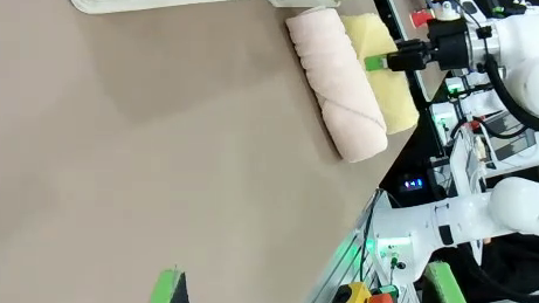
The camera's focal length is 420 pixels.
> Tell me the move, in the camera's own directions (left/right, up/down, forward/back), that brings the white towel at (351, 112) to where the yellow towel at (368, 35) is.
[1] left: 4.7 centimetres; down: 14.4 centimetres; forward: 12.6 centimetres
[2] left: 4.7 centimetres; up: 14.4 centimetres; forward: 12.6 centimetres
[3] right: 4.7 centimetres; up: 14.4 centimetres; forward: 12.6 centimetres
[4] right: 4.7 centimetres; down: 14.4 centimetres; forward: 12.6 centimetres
3
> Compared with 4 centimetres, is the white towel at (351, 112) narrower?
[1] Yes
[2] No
2
